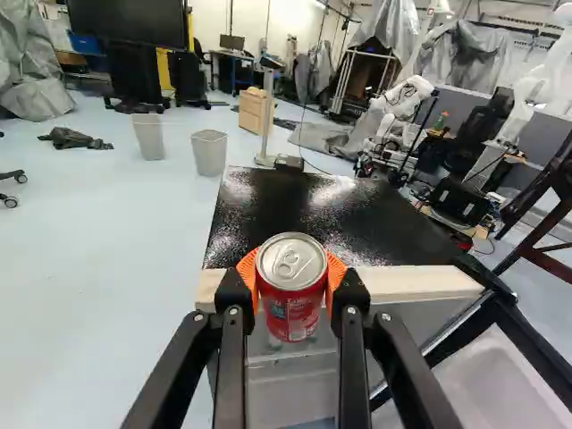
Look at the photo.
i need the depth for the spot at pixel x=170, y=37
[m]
2.664

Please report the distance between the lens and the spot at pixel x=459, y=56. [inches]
123.0

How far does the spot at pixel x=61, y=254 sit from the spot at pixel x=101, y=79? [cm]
466.2

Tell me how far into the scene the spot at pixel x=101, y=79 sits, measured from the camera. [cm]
390.5

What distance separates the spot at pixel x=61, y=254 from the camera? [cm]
111.7

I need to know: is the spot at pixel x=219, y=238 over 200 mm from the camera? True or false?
True.

